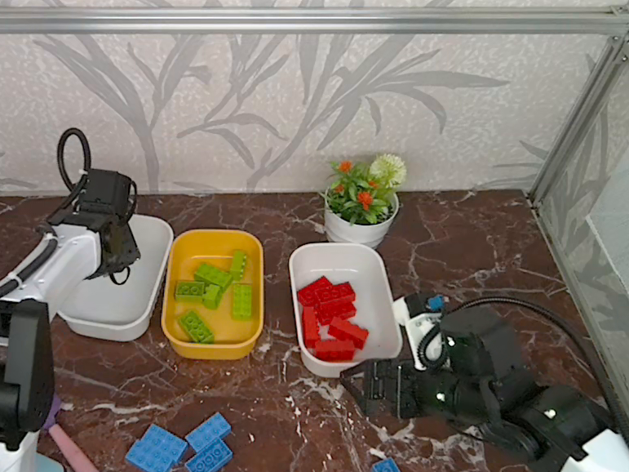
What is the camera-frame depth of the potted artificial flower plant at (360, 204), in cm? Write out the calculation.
Physical size ≈ 14.3 cm
Opposite edges: (351, 244), (368, 165)
Apparent size = sqrt((368 - 351)^2 + (244 - 165)^2) = 81 px
Focal length ≈ 600 px
Distance from the camera = focal length * physical size / apparent size = 600 * 14.3 / 81 = 105.9 cm
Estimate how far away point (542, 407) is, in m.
0.555
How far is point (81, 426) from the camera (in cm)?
92.0
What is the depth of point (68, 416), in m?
0.932
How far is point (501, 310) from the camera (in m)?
1.059
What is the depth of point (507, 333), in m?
0.581
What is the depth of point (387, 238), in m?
1.101
